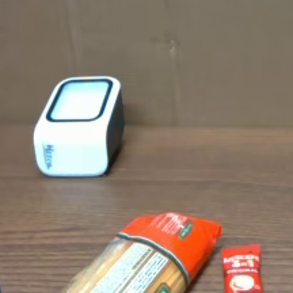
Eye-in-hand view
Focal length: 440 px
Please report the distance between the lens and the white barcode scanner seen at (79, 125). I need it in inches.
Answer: approx. 20.9 inches
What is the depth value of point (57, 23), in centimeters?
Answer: approx. 65.4 centimeters
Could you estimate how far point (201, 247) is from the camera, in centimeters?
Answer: approx. 36.2 centimeters
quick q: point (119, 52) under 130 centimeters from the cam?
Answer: yes
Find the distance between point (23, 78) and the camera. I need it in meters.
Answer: approx. 0.714 meters
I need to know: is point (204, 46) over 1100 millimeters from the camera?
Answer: no
